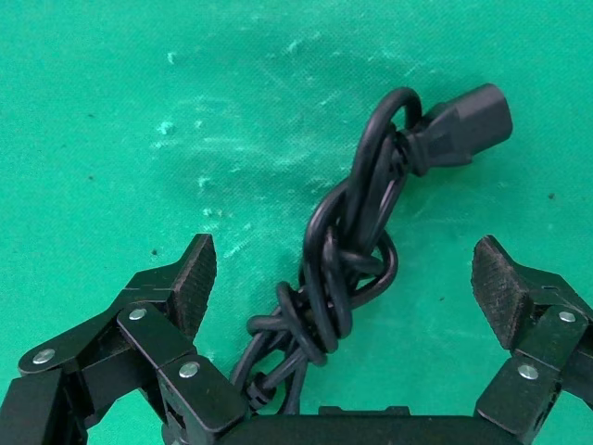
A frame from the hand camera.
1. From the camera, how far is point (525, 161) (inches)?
About 7 in.
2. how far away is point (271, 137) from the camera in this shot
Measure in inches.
About 7 in.
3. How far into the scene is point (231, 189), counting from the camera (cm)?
About 19 cm.
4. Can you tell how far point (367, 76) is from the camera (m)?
About 0.17 m.
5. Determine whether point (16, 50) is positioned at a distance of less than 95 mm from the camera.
No.
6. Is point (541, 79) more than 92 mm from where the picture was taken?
Yes.
